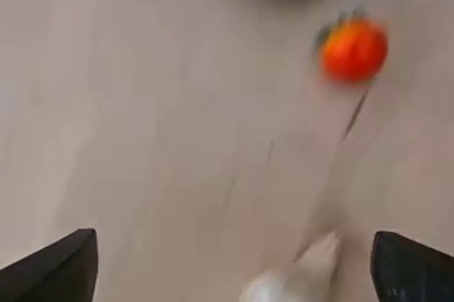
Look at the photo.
How far away from the fingertips is the pale whitish garlic bulb @ 283,299? Reply in plain English.
Answer:
Distance from the claw tips to the pale whitish garlic bulb @ 283,299 is estimated at 17.5 centimeters.
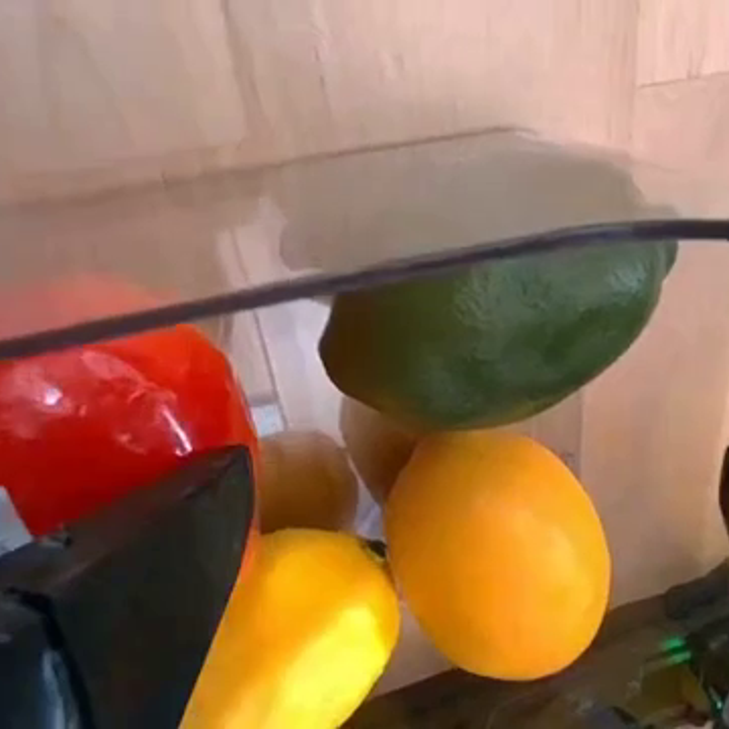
How far away from the fingertips is the green lime-like fruit @ 464,347? Reply in plain English.
Answer:
Distance from the claw tips to the green lime-like fruit @ 464,347 is estimated at 2.4 centimeters.
